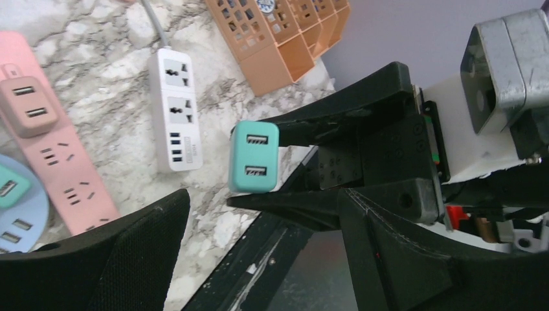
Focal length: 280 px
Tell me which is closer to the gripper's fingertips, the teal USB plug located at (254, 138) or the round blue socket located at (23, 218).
teal USB plug
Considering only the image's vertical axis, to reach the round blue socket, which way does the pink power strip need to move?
down
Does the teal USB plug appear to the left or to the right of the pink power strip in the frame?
right
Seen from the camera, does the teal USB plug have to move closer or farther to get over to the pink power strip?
farther
